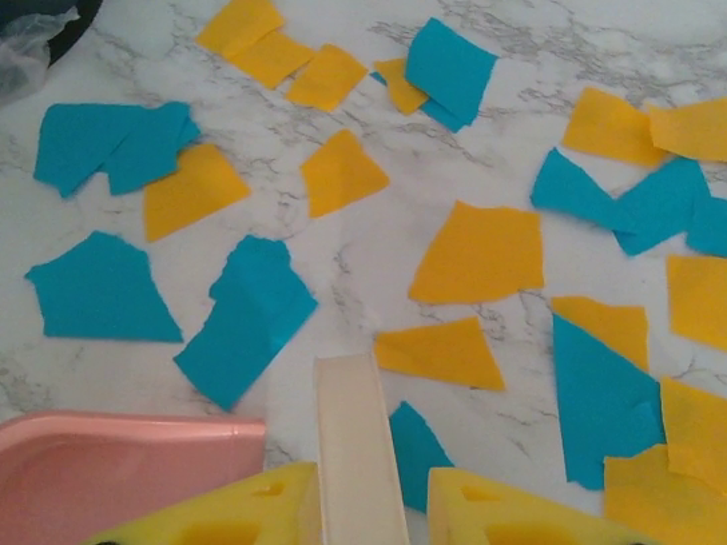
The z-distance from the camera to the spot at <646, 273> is 28 cm.
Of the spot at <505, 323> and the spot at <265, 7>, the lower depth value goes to the spot at <505, 323>.
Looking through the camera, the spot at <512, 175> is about 31 cm away.
